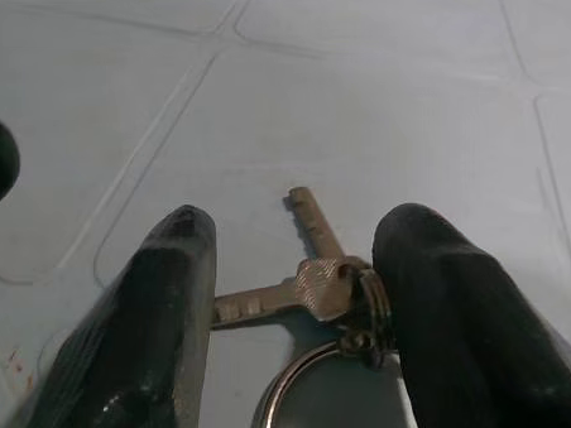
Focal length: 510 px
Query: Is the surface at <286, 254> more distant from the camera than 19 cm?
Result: no
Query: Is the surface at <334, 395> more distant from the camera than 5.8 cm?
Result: yes
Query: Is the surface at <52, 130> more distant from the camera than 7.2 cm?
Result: yes
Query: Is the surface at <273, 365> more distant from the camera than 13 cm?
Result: no
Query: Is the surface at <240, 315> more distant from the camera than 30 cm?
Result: no
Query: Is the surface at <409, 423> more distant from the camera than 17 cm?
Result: no
